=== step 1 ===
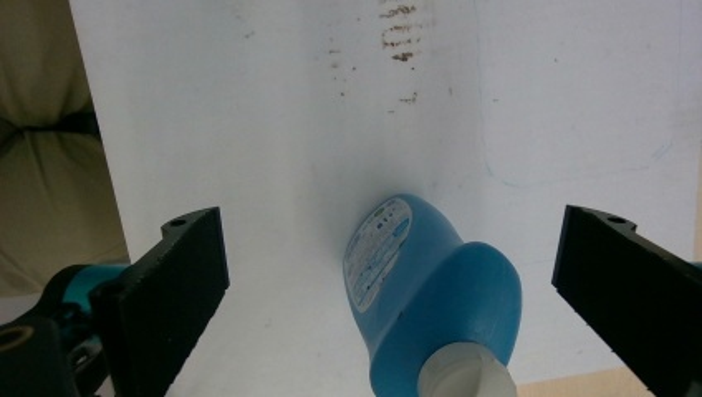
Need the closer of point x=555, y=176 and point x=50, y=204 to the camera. point x=555, y=176
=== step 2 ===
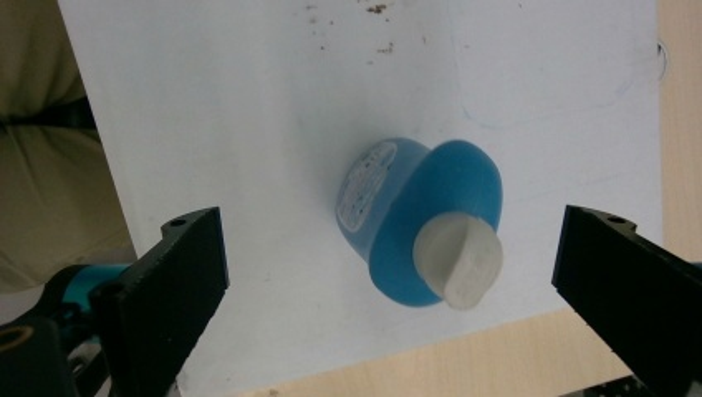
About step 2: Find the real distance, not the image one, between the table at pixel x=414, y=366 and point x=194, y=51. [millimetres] 350
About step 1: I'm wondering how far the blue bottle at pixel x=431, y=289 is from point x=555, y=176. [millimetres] 227
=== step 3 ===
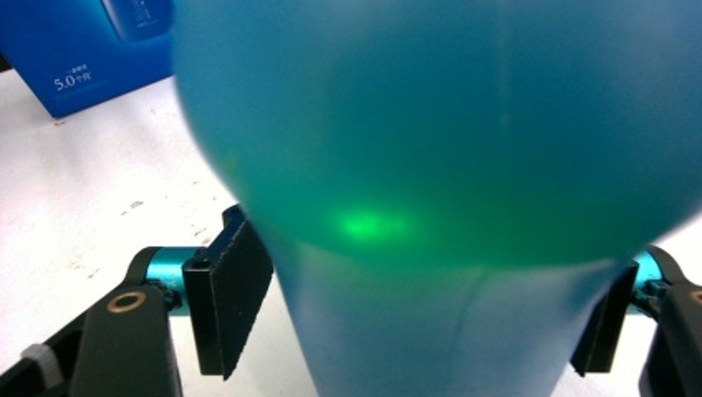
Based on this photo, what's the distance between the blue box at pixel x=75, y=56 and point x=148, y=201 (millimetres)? 210
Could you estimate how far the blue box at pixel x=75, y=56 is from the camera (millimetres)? 354
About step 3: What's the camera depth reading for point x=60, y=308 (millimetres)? 202
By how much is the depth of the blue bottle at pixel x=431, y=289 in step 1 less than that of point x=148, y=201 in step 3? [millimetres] 114
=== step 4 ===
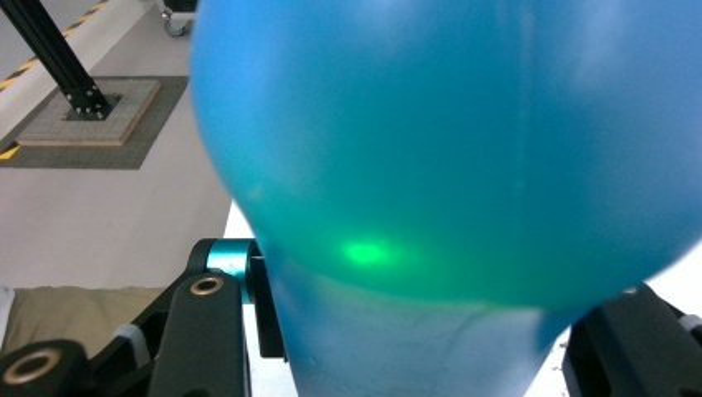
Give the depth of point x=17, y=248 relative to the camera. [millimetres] 1211
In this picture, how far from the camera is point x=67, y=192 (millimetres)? 1370
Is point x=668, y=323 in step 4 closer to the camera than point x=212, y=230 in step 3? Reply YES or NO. YES
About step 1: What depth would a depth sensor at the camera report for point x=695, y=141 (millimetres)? 317
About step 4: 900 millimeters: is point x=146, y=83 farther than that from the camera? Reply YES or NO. YES
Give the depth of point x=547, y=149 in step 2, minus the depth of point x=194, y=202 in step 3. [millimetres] 83
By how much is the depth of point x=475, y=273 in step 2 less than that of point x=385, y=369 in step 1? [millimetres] 21
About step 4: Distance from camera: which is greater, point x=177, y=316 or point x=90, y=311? point x=90, y=311
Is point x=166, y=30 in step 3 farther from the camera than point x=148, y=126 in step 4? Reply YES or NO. NO
